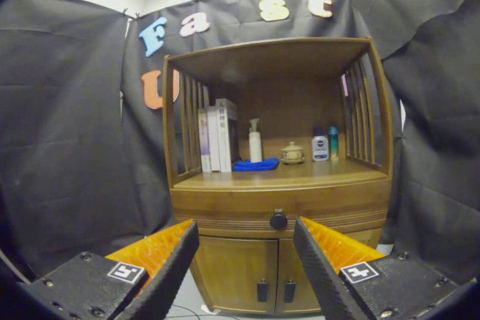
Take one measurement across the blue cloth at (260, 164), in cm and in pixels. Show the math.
Physical size ≈ 18.3 cm
Edge pixels: (232, 167), (278, 163)
Apparent size = √((278 - 232)² + (167 - 163)²) = 46 px
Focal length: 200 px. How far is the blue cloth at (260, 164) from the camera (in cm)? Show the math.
Depth = focal length × physical size / apparent size = 200 × 18.3 / 46 = 79.6 cm
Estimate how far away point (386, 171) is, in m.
0.400
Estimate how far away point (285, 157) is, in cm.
88.7
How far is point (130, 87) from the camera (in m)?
1.252
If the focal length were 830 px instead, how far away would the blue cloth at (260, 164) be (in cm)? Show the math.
Depth = focal length × physical size / apparent size = 830 × 18.3 / 46 = 330.2 cm
